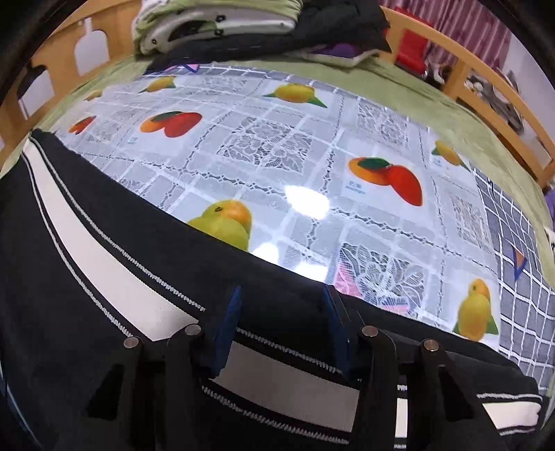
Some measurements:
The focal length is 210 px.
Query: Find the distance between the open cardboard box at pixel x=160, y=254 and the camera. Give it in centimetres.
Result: not found
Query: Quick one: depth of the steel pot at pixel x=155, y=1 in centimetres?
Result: no steel pot visible
